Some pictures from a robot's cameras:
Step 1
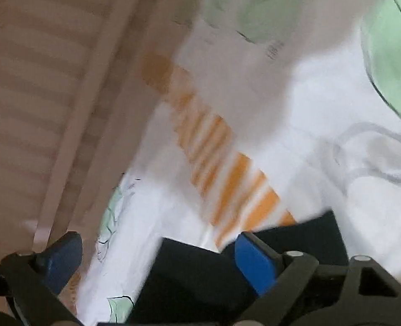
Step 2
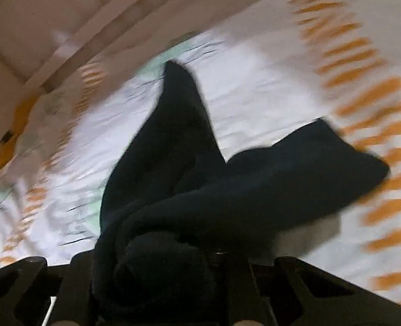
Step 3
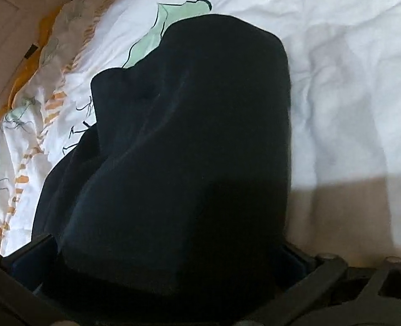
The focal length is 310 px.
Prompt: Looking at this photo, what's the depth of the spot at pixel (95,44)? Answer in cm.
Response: From the viewpoint of this photo, the spot at pixel (95,44) is 68.4 cm away.

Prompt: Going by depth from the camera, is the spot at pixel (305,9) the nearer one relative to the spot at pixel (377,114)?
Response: no

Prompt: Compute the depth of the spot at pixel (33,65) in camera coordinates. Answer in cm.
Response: The spot at pixel (33,65) is at a depth of 101.0 cm.

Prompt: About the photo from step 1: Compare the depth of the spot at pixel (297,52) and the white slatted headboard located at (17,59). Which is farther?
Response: Between the spot at pixel (297,52) and the white slatted headboard located at (17,59), the one lying at greater depth is the white slatted headboard located at (17,59).

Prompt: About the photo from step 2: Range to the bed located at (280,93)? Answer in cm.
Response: From the look of it, the bed located at (280,93) is 44.0 cm from the camera.

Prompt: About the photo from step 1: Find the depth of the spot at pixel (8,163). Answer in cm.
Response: The spot at pixel (8,163) is at a depth of 111.9 cm.

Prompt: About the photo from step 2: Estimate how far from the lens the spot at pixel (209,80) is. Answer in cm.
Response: The spot at pixel (209,80) is at a depth of 59.1 cm.

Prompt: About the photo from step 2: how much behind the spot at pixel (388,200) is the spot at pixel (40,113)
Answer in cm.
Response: How much farther the spot at pixel (40,113) is than the spot at pixel (388,200) from the camera: 96.3 cm.

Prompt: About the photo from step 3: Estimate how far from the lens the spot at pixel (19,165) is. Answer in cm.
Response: The photo places the spot at pixel (19,165) at a depth of 66.9 cm.

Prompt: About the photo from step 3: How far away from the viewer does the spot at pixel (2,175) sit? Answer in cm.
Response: In camera coordinates, the spot at pixel (2,175) has a depth of 68.2 cm.

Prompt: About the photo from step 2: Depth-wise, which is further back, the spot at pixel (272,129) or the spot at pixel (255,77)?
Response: Of the spot at pixel (272,129) and the spot at pixel (255,77), the one with the larger depth is the spot at pixel (255,77).

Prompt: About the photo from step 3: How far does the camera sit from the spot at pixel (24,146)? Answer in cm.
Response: The camera depth at the spot at pixel (24,146) is 70.5 cm.

